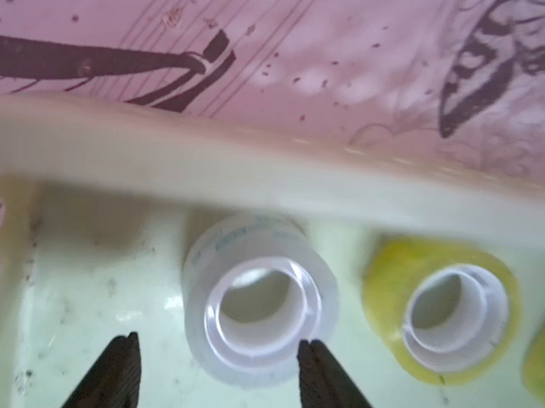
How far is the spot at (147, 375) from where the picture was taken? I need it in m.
0.128 meters
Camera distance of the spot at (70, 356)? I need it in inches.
4.7 inches
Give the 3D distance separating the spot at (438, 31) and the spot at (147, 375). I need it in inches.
5.6 inches
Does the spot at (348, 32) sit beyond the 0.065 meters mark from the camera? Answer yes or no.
yes
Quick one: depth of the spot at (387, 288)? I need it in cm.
12.9 centimeters
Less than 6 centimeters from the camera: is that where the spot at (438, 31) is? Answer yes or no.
no
